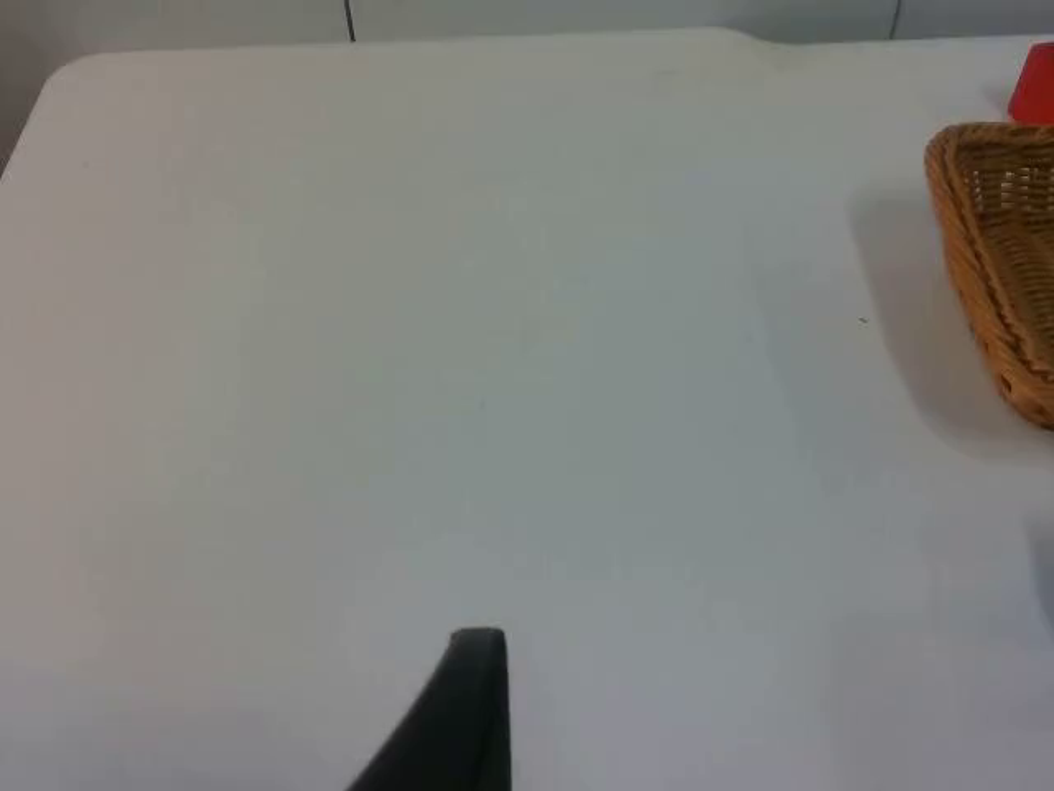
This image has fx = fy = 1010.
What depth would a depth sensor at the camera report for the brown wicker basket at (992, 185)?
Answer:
~21.9 inches
